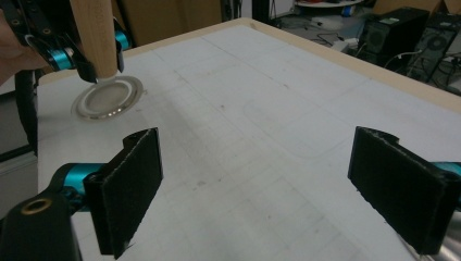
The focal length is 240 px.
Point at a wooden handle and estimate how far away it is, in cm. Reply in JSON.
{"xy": [91, 11], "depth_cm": 14.8}
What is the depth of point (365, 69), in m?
0.44
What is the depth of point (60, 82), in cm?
47.9
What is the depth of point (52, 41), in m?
0.19
